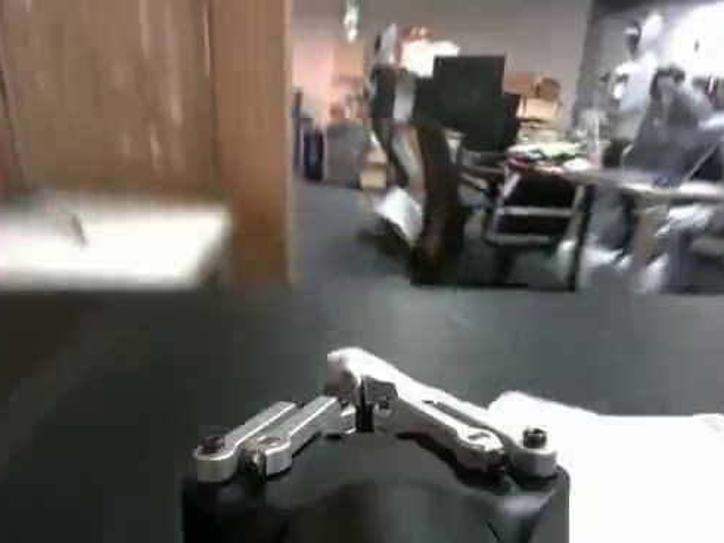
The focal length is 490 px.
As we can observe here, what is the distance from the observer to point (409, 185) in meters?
3.686

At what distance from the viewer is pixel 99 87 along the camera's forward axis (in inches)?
47.21

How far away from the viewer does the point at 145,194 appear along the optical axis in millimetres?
1279

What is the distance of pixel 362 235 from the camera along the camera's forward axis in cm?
405.5

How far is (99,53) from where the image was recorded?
3.857 feet

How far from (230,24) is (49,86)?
0.513 meters

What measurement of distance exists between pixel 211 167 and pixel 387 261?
2.217 meters

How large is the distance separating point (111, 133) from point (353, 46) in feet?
19.061

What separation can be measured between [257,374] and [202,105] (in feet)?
3.329

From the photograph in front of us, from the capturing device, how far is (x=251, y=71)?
3.469 ft

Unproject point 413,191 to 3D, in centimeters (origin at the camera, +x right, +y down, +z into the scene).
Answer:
(38.2, -60.5, 369.4)

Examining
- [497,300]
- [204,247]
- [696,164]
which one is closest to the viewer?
[497,300]

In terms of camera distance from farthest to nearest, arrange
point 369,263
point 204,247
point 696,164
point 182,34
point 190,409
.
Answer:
1. point 369,263
2. point 696,164
3. point 182,34
4. point 204,247
5. point 190,409

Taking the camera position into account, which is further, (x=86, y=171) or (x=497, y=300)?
(x=86, y=171)

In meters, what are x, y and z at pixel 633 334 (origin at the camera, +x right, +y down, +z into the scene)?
(0.280, 0.065, 0.518)

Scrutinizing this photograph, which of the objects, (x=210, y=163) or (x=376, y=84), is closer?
(x=210, y=163)

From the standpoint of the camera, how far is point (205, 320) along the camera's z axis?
19.99 inches

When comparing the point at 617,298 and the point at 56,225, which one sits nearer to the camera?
the point at 617,298

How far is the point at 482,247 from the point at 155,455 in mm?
1514

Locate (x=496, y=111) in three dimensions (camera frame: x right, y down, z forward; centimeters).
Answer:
(62.2, -74.6, 230.0)

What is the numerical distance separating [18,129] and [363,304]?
3.923ft

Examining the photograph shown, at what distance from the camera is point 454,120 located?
235.9 centimetres

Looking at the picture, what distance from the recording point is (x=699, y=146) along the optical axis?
1755 mm
